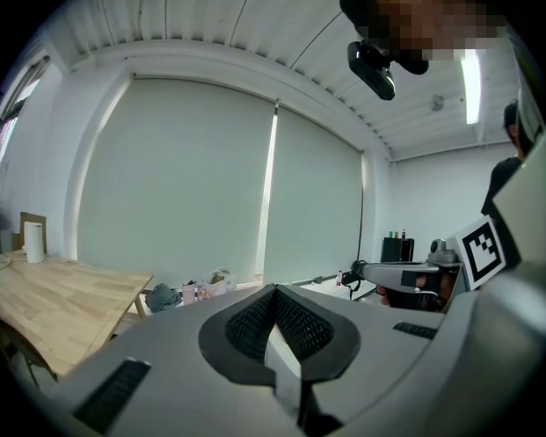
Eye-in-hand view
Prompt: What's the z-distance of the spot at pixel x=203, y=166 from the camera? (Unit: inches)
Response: I'd say 39.7 in.

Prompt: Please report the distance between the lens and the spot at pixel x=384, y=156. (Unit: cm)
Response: Looks like 204.1 cm.

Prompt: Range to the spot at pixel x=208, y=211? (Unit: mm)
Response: 1039 mm.

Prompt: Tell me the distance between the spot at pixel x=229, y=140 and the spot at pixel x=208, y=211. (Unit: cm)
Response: Estimated: 68.1 cm.

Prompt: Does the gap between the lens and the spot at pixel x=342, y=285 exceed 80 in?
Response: no

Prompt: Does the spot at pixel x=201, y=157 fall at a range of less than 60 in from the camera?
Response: yes

